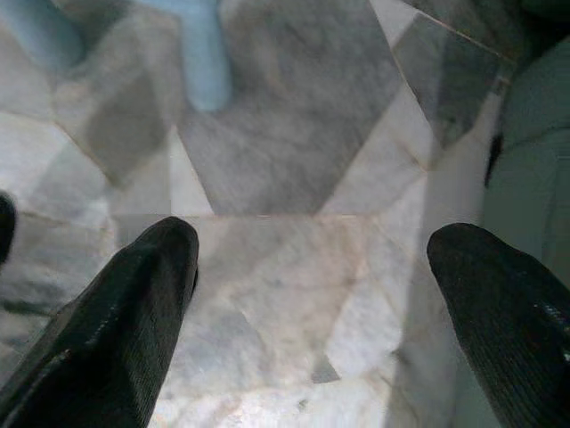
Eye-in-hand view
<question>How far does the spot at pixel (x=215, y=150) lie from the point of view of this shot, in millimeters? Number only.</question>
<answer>677</answer>
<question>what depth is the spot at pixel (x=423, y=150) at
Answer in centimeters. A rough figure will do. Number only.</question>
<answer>78</answer>
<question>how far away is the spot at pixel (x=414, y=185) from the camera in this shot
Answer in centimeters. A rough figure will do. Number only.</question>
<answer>76</answer>
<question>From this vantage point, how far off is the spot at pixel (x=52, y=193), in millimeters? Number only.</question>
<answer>623</answer>
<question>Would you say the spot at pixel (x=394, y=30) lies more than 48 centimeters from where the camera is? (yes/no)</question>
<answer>yes</answer>
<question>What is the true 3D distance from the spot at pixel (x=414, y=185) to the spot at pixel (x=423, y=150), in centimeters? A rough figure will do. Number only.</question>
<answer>8</answer>
